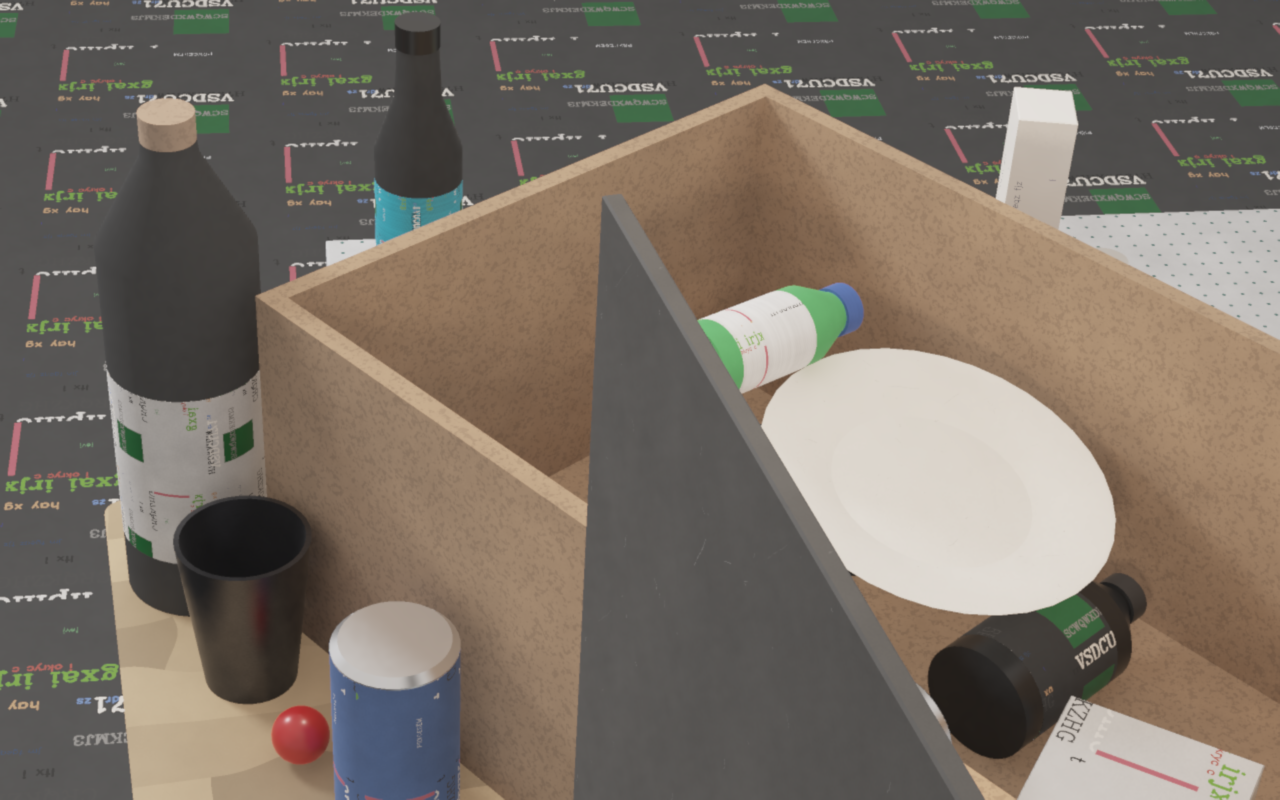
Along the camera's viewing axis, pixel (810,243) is 4.7 ft out.
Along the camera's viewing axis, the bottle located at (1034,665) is 4.0 ft out.
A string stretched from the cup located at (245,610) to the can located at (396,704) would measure 0.5 ft.
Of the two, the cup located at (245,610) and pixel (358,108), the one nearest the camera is the cup located at (245,610).
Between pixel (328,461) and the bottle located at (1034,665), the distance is 1.3 ft.
